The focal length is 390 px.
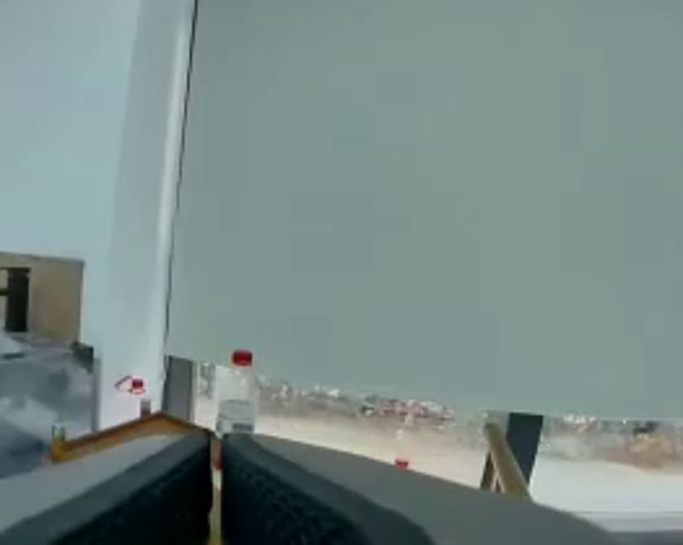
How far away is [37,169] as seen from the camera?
94.7cm

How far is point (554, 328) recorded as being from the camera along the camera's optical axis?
87.9 centimetres

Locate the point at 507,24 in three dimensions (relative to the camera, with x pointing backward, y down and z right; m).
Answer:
(-0.892, -0.593, 0.448)

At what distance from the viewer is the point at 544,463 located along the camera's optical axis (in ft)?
3.195

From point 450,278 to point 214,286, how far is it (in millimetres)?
610

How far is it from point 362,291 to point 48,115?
1104mm

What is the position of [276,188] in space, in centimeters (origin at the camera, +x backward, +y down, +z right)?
(-101.8, -22.3, -16.6)

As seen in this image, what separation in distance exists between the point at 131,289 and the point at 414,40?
0.997 metres

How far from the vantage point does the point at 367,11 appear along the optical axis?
96.5 centimetres

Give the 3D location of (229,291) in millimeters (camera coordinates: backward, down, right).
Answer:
(-1045, 57, -300)

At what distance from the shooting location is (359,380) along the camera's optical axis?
0.968m

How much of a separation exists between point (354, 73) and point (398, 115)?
0.548ft

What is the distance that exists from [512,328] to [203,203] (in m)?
0.851

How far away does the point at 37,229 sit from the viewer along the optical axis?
0.941m

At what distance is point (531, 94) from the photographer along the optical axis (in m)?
0.887

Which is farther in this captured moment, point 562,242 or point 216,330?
point 216,330

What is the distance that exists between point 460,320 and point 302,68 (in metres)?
0.760

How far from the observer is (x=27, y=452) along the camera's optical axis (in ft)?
2.066

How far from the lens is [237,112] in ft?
3.425
